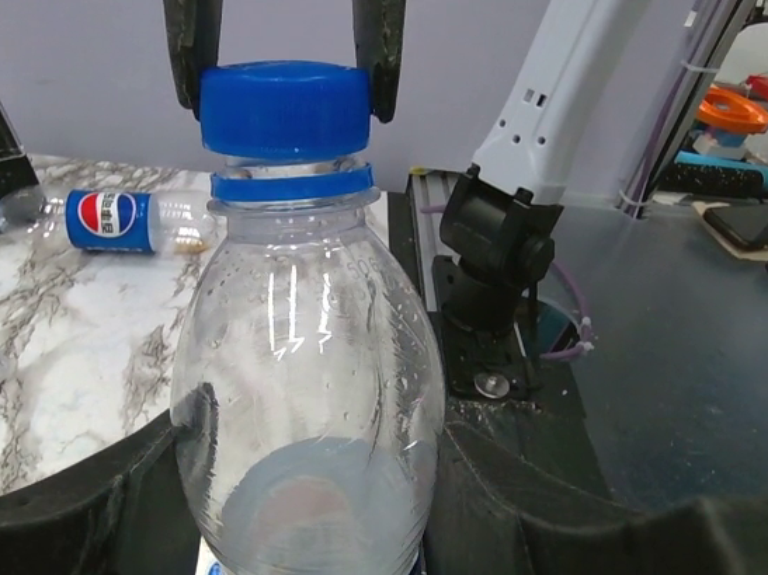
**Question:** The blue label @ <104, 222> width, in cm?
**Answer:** 7.5 cm.

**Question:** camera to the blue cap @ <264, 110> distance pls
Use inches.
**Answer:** 3.3 in.

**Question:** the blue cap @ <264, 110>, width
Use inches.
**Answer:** 0.6 in.

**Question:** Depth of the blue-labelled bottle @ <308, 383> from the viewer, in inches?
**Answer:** 3.7 in.

